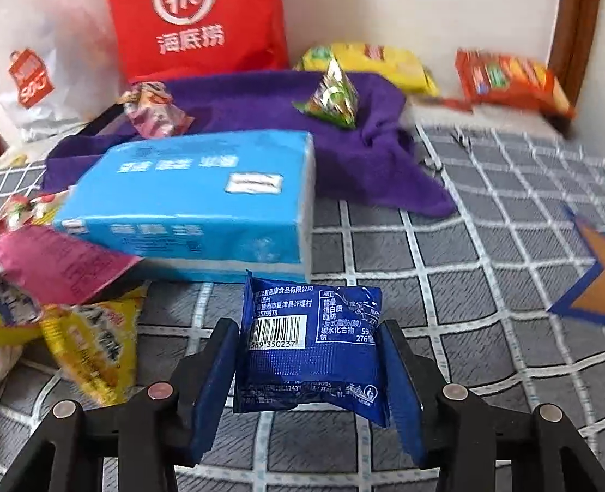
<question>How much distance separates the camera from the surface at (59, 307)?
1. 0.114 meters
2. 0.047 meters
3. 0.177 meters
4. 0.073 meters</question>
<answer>1</answer>
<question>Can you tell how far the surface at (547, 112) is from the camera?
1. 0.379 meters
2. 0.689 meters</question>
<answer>1</answer>
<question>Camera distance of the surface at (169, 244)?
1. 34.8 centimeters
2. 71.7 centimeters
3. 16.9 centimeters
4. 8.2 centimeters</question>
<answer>3</answer>
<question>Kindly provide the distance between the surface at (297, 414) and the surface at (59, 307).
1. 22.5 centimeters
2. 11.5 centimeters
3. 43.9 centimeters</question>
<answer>2</answer>
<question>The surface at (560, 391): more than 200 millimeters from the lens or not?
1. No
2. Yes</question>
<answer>1</answer>
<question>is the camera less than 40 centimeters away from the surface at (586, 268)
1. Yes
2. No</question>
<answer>1</answer>
